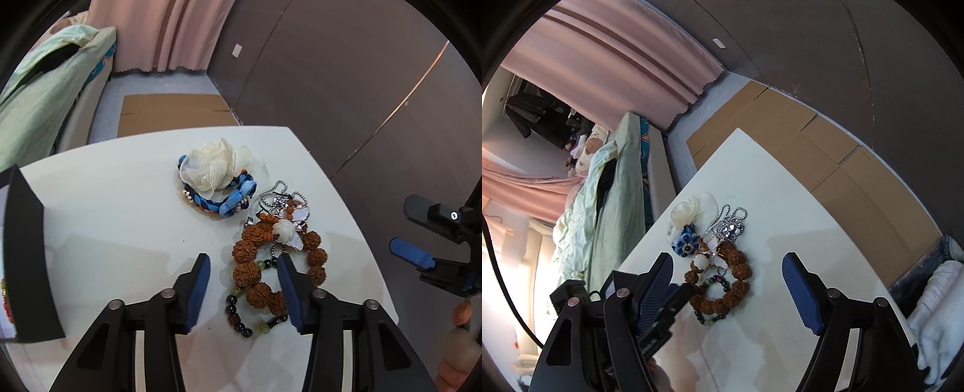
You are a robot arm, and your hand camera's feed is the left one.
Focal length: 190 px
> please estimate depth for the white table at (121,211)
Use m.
About 0.126m.
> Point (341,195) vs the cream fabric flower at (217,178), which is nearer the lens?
That's the cream fabric flower at (217,178).
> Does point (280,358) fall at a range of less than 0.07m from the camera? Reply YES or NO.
NO
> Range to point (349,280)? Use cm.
That's 17.1cm.
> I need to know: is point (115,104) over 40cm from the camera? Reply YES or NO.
YES
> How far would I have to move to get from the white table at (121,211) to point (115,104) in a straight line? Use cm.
About 107.9cm apart.
